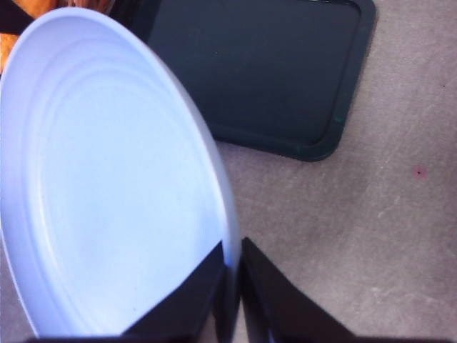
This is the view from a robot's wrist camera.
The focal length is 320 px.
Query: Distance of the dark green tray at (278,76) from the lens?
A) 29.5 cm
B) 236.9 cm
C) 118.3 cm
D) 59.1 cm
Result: A)
